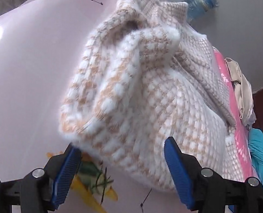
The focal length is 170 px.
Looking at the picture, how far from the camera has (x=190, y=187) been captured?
0.07 meters

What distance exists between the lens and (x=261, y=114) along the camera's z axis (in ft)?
8.16

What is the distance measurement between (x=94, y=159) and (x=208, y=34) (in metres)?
2.25

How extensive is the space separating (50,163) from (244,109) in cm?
84.6

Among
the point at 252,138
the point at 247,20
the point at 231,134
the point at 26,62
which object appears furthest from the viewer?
the point at 247,20

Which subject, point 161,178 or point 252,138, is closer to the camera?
point 161,178

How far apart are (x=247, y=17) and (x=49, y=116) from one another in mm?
2392

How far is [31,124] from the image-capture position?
0.328ft

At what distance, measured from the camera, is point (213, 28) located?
70.72 inches

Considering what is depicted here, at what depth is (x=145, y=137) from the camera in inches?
5.63

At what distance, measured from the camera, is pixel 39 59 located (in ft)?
0.38

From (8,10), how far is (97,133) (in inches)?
32.52

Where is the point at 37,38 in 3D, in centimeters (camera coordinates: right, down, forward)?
(-7.9, -5.7, 11.8)

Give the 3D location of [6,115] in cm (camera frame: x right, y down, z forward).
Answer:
(-8.2, 0.7, 8.8)

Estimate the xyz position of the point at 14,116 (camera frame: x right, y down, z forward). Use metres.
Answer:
(-0.077, 0.008, 0.092)

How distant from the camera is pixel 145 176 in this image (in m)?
0.14

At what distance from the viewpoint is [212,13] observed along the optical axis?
5.348 feet

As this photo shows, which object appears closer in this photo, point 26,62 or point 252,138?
point 26,62

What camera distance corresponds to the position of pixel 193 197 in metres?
0.07

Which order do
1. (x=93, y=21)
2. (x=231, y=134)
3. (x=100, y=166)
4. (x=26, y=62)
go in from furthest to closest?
(x=231, y=134) > (x=93, y=21) > (x=100, y=166) > (x=26, y=62)

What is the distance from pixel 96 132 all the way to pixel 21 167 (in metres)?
0.06

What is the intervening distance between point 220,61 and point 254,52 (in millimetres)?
1912

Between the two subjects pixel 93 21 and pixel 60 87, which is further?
pixel 93 21
